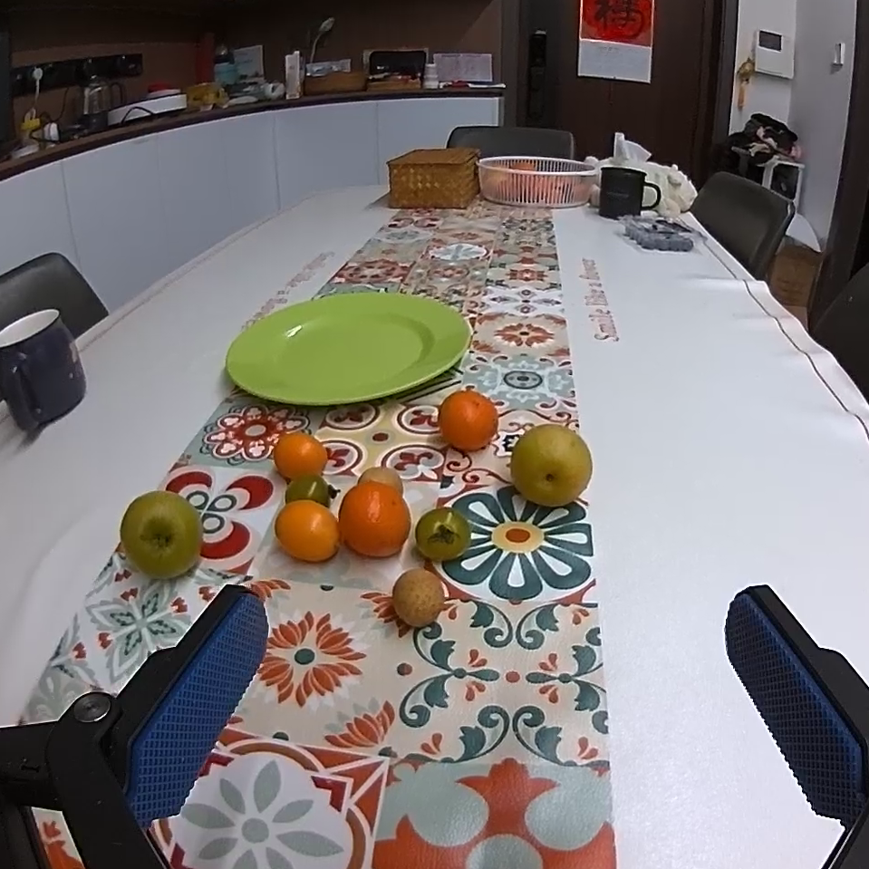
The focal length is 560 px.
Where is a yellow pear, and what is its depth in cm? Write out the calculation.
Pixel: (550, 463)
Opposite edges: (512, 449), (589, 481)
Apparent size = √((589 − 512)² + (481 − 449)²) = 83 px
Actual size ≈ 4.8 cm
Depth = focal length × actual size ÷ apparent size = 560 × 4.8 ÷ 83 = 32.4 cm
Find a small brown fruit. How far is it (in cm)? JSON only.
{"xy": [419, 597], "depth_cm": 24.9}
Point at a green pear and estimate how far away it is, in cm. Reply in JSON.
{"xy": [160, 534], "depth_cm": 25.2}
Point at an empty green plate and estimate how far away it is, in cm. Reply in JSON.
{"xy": [349, 346], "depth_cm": 49.9}
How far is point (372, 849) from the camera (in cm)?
16.3
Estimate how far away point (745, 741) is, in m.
0.201
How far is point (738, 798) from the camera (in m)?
0.178
